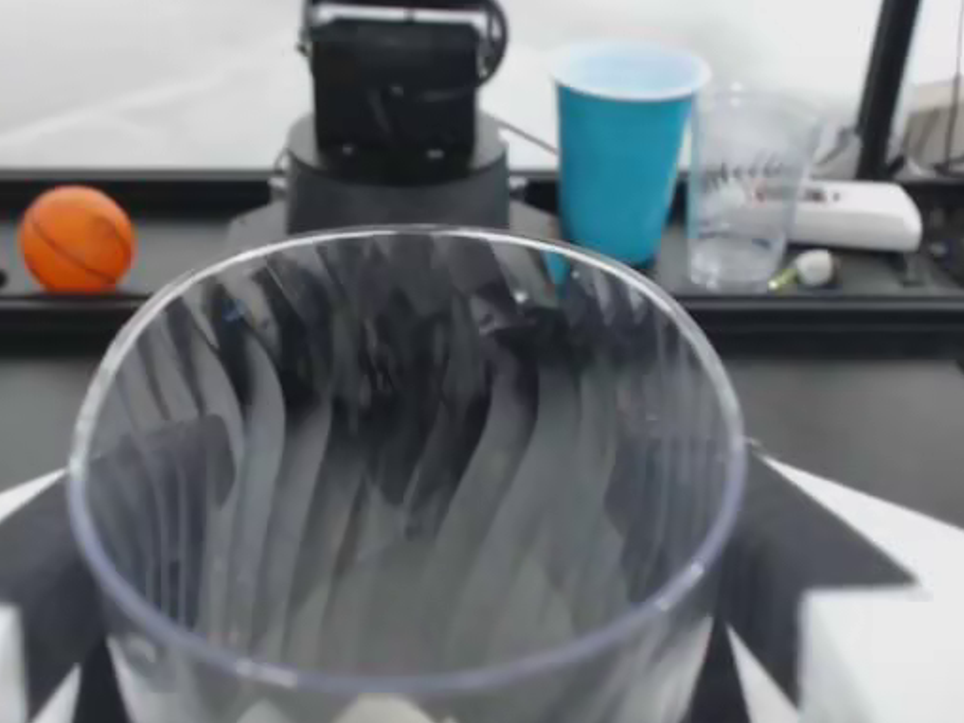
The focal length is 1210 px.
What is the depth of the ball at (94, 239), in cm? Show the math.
Real span ~ 6.1 cm
Opposite edges: (19, 239), (135, 239)
Span in the image = 135 - 19 = 116 px
Distance = focal length * real span / span in the image = 1210 * 6.1 / 116 = 63.6 cm
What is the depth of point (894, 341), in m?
0.662
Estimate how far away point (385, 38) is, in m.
0.584
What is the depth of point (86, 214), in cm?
65.8
